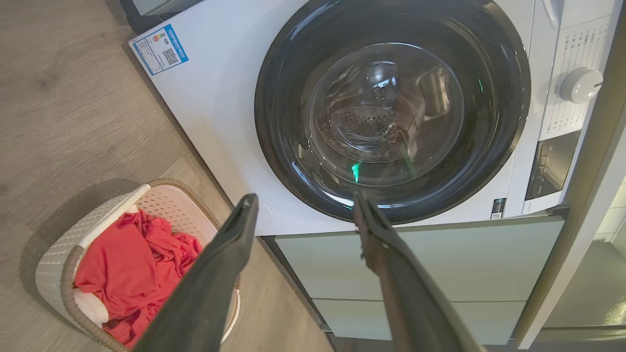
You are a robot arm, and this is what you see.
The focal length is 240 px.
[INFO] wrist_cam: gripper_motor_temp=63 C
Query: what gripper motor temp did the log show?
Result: The log shows a gripper motor temp of 63 C.
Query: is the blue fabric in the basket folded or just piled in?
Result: The fabric in the basket is red, not blue, and it's loosely piled in.
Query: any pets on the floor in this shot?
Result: No, no pets visible.
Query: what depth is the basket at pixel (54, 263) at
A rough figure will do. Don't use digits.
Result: Twenty-seven centimetres
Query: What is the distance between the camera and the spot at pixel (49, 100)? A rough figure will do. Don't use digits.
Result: Thirty-seven centimetres
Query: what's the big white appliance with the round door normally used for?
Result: It's normally used for washing clothes.
